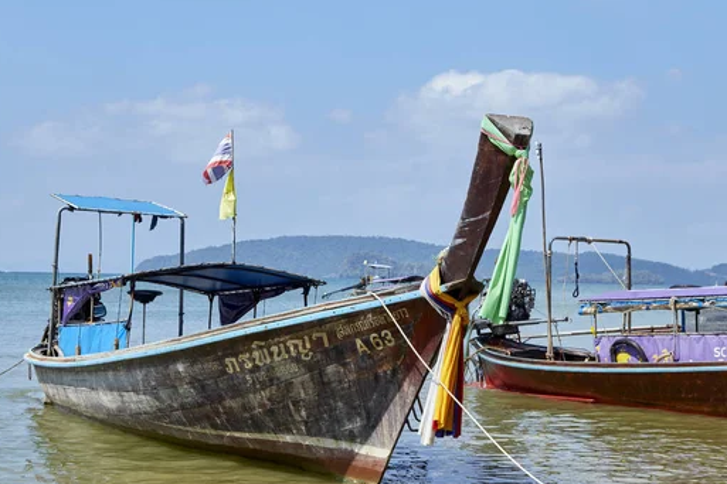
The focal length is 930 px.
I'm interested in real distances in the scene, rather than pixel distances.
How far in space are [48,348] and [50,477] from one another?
17.6 feet

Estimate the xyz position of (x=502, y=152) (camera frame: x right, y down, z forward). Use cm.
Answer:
(119, -77, 793)

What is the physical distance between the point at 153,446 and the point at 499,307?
5.19 metres

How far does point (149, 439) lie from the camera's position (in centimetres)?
1192

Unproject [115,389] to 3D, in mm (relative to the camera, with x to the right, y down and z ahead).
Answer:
(-3247, 1939, 12079)

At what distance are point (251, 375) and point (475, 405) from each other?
26.5 ft

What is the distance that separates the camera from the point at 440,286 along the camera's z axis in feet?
27.9

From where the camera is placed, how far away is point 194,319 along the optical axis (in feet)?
160

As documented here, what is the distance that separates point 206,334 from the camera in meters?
9.99

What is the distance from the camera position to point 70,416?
1444 centimetres

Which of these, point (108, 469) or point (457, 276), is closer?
point (457, 276)

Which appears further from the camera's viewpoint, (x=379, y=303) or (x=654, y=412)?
(x=654, y=412)

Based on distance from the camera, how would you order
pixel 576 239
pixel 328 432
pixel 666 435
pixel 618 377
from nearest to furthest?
pixel 328 432, pixel 666 435, pixel 618 377, pixel 576 239

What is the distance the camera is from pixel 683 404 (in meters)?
15.3

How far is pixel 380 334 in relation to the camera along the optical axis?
8.89 metres

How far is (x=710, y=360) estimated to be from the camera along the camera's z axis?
51.3 ft

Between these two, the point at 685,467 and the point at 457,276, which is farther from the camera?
the point at 685,467

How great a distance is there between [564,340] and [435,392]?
2571 centimetres

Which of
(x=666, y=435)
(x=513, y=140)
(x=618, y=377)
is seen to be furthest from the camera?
(x=618, y=377)

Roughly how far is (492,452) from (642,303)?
18.9ft

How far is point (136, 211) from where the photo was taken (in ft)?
51.4

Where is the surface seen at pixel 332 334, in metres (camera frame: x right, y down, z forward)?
(-0.31, 0.91, 9.09)

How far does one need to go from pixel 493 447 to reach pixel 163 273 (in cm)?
492
